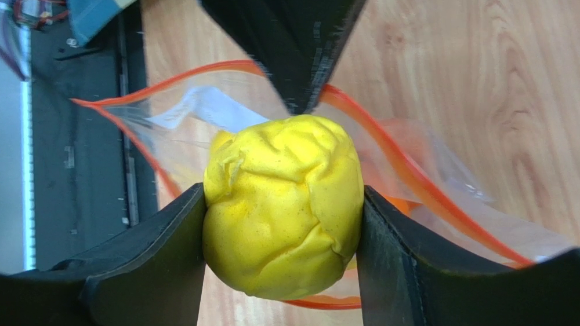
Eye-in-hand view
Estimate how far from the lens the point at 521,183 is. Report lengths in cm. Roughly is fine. 34cm.
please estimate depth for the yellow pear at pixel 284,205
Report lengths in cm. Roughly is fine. 11cm.
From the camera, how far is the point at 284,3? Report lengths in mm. 135mm.
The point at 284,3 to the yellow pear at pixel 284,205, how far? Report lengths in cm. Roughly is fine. 7cm.
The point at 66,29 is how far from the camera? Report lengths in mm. 441mm.
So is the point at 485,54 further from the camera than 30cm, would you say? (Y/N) Y.
